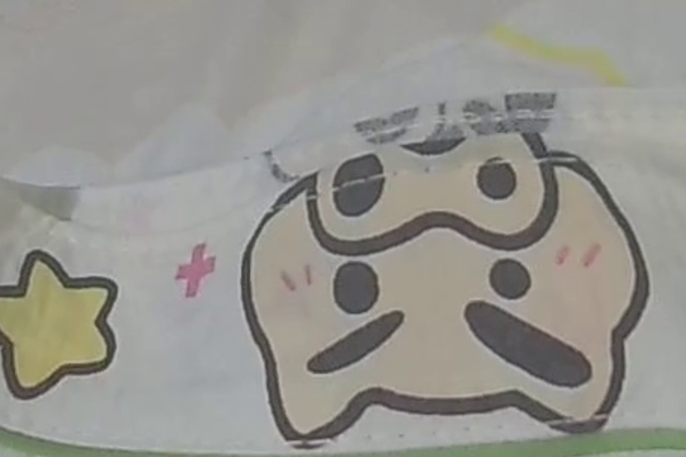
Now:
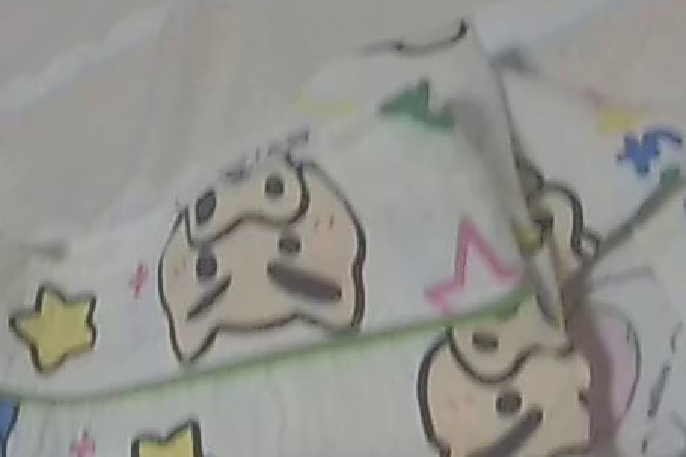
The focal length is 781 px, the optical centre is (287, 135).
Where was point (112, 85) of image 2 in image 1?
out of view
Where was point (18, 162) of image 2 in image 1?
[20, 56]
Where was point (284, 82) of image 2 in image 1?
[436, 5]
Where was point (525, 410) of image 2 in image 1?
out of view
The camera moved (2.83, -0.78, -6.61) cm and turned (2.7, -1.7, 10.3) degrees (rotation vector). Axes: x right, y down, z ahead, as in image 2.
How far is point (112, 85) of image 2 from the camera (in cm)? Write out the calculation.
Match in image 1: out of view, so can't triangulate
Depth by eye ~ 24.5 cm
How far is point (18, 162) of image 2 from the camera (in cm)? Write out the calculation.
Match in image 1: (20, 56)
Lens distortion: too large to triangulate
Depth by eye ~ 24.7 cm
